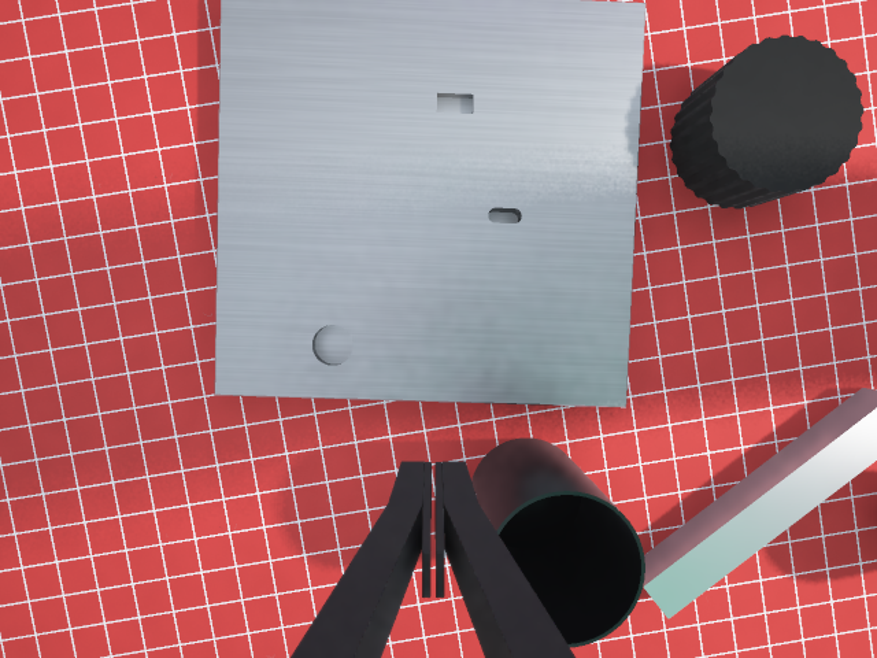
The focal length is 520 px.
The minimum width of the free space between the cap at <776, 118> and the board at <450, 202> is 0.7in.
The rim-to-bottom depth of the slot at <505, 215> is 0.4in.
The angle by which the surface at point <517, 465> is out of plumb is 0 degrees.
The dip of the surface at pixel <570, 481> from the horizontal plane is 90 degrees.
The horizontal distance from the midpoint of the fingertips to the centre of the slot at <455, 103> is 5.0in.
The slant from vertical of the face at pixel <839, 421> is 0 degrees.
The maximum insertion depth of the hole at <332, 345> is 0.2in.
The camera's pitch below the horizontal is 87 degrees.
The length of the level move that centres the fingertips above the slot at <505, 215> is 3.5in.
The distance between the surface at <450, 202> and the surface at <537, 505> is 5.3in.
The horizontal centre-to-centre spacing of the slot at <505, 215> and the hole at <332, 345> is 3.5in.
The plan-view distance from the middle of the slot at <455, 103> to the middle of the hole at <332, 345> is 4.3in.
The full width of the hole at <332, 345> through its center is 0.7in.
